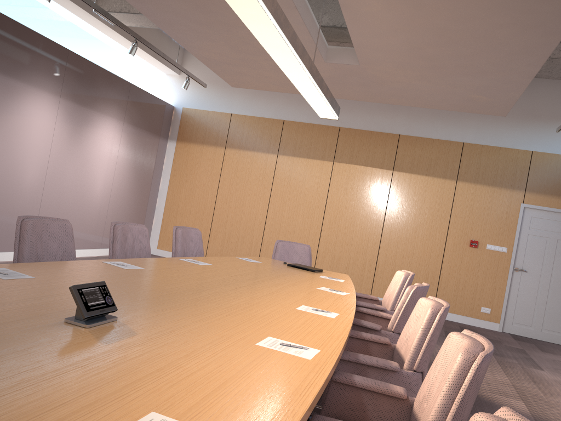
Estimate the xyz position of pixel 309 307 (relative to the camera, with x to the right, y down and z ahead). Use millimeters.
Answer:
(175, 588, 2953)

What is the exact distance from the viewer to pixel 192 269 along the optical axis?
3.65 metres

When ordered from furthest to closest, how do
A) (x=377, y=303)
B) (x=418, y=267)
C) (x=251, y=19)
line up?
(x=418, y=267)
(x=377, y=303)
(x=251, y=19)

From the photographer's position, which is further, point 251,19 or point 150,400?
point 251,19

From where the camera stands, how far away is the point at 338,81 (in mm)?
6314

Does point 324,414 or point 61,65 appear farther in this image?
point 61,65

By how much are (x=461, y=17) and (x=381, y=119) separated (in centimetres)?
485

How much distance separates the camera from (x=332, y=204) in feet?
29.2

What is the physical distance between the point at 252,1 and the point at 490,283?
6.97 metres

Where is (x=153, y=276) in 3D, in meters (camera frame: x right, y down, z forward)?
(-0.80, 0.41, 3.05)

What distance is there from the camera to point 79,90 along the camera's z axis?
7257mm

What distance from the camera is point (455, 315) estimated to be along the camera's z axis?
8241 mm

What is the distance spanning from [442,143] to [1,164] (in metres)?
6.78

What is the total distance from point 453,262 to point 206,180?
190 inches

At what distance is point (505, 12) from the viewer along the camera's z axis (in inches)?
146

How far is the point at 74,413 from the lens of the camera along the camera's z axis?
3.64ft

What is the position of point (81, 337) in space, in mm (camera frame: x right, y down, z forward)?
(-671, 429, 1637)

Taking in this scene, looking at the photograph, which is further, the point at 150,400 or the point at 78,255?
the point at 78,255

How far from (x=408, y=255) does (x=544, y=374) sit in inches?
126

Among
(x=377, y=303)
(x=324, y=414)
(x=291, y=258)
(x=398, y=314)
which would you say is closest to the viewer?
(x=324, y=414)

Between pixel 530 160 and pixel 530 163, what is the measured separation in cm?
5

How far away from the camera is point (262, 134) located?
9.35 m

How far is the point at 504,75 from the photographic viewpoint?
16.5 feet
